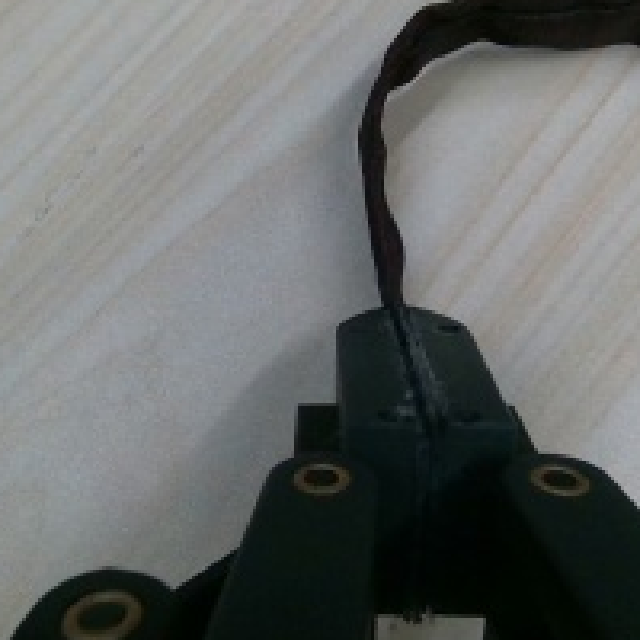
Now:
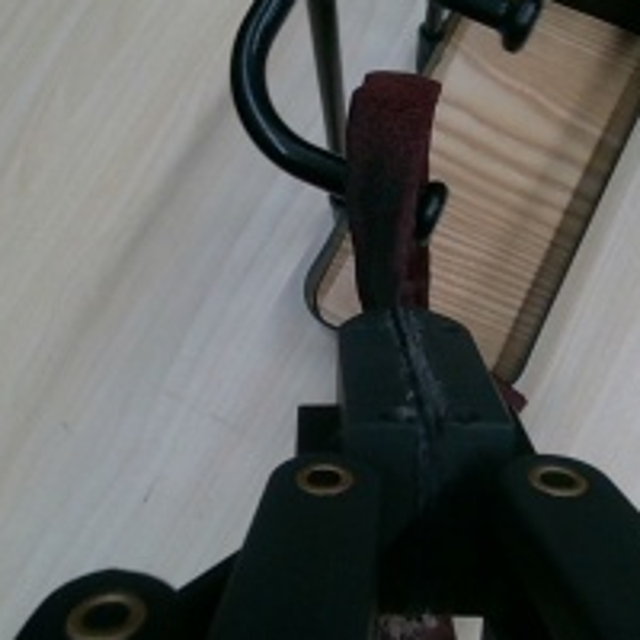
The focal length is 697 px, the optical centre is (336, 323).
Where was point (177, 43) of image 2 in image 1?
out of view
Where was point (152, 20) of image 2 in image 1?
out of view
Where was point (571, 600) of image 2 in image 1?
on the gripper
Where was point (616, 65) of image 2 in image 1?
out of view
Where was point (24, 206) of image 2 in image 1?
out of view
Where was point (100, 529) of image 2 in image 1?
out of view
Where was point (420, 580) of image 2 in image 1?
on the gripper
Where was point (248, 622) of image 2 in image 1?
on the gripper
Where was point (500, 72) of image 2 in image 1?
out of view
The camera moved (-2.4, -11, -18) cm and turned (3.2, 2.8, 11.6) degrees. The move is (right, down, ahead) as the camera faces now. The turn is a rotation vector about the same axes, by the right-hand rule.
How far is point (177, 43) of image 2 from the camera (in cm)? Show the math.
Match in image 1: out of view, so can't triangulate
Estimated depth ~ 36.4 cm
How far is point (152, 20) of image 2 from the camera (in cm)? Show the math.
Match in image 1: out of view, so can't triangulate
Estimated depth ~ 36.9 cm
